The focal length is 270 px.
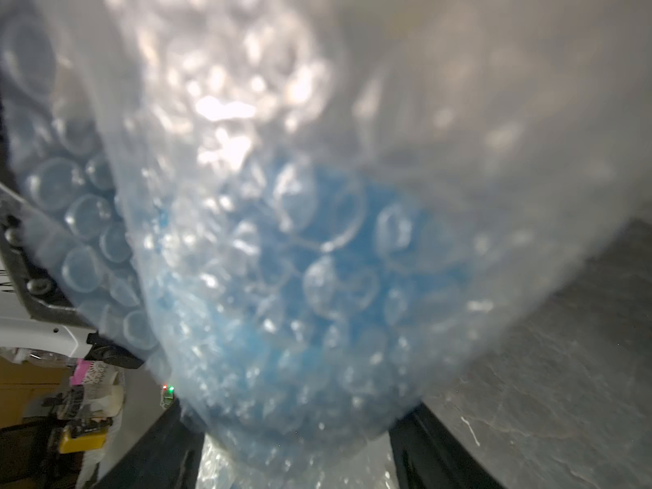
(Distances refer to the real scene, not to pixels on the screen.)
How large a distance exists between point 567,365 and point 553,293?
37mm

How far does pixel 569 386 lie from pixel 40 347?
0.504m

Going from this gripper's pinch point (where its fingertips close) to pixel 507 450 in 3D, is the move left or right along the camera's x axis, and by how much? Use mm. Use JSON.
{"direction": "right", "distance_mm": 115}

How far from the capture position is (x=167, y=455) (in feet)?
0.205

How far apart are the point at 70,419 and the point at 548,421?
2.654ft

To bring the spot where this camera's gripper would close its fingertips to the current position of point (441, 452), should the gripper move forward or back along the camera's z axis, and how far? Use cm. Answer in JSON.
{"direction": "back", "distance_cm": 2.6}

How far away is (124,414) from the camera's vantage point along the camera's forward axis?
22.98 inches

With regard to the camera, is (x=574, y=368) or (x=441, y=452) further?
(x=574, y=368)

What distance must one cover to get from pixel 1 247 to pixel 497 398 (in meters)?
0.251

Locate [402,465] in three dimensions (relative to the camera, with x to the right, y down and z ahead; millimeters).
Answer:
(22, 60, 83)

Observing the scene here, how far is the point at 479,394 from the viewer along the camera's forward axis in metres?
0.188

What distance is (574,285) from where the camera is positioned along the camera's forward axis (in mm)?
175

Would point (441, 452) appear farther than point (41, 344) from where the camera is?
No

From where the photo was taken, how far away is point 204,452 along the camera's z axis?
0.386 ft

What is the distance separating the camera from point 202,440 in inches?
3.26

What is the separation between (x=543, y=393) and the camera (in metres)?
0.170

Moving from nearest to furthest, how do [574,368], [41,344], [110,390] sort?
[574,368]
[41,344]
[110,390]

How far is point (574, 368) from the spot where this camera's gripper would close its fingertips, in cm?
16.0

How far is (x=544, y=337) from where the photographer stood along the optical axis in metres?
0.176

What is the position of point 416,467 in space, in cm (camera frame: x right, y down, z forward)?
(2.3, 5.4, 7.4)

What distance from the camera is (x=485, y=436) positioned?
18.0 centimetres

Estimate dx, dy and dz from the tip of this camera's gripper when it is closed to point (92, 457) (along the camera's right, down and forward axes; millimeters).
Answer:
(-573, 446, 524)

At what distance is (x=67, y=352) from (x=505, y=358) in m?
0.470

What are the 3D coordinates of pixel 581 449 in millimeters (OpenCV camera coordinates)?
(129, 97, 156)

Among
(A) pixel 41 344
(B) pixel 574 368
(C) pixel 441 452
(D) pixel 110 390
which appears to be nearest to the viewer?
(C) pixel 441 452

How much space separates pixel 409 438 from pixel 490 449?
5.53 inches
